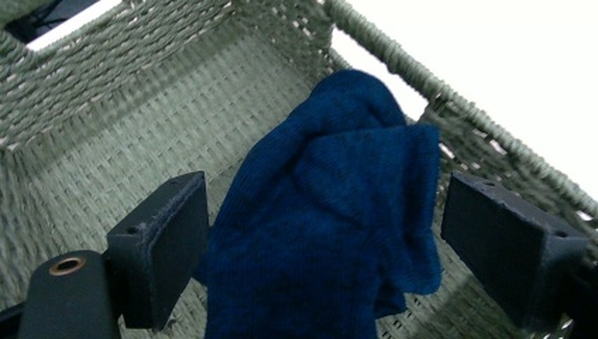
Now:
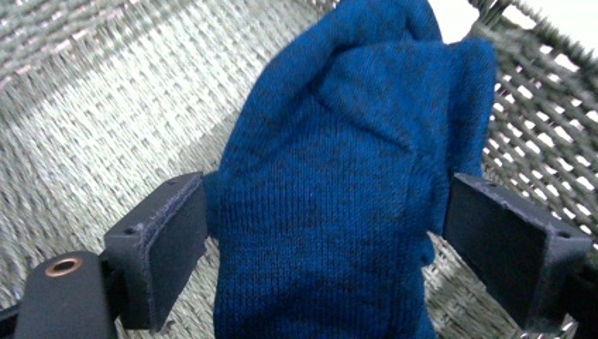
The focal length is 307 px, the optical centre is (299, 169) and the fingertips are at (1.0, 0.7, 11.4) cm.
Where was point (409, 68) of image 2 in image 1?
[367, 153]
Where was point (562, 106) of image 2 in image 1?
[501, 177]
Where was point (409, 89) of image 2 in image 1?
[367, 171]
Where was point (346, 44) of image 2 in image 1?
[315, 133]
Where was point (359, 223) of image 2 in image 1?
[319, 290]
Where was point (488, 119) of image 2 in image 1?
[434, 194]
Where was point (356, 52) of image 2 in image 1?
[323, 140]
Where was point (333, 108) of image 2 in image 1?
[302, 189]
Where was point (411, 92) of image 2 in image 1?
[368, 174]
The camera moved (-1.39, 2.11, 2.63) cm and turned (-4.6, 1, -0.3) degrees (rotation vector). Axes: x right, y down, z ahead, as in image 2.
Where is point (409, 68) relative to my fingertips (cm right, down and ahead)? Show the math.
In image 1: (367, 153)
Lens distortion: small
Without the rotation = (367, 153) rotated by (4.6, -1, 0.3) degrees = (362, 129)
Shift in y = 129 - 68 = 61 px
Pixels from centre = 129 - 169 = -40 px
Depth = (focal length × move down - pixels from centre × move ahead) / shift = (307 × 2.11 - (-40) × 2.63) / 61 = (647.77 - (-105.2)) / 61 = 752.97 / 61 = 12.3 cm
Right of the camera = (x - centre x) × depth / focal length = (409 - 299) × 12.3 / 307 = 4.4 cm
Down from the camera = (y - centre y) × depth / focal length = (68 - 169) × 12.3 / 307 = -4.0 cm
Offset = (right, down, depth) - fingertips = (4.4, -4.0, 12.3) - (1.0, 0.7, 11.4) = (3.4, -4.7, 0.9) cm
If I closed now, would that point be between the fingertips? no
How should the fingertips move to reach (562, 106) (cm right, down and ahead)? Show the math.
In image 1: (501, 177)
Lens distortion: small
Without the rotation = (501, 177) rotated by (4.6, -1, 0.3) degrees = (494, 153)
Shift in x = 494 - 562 = -68 px
Pixels from centre = 494 - 299 = 195 px
Depth = (focal length × move right - pixels from centre × move ahead) / shift = (307 × (-1.39) - 195 × 2.63) / (-68) = (-426.73 - 512.85) / (-68) = -939.58 / (-68) = 13.8 cm
Right of the camera = (x - centre x) × depth / focal length = (562 - 299) × 13.8 / 307 = 11.8 cm
Down from the camera = (y - centre y) × depth / focal length = (106 - 169) × 13.8 / 307 = -2.8 cm
Offset = (right, down, depth) - fingertips = (11.8, -2.8, 13.8) - (1.0, 0.7, 11.4) = (10.8, -3.5, 2.4) cm
If I closed now, would that point be between the fingertips? no
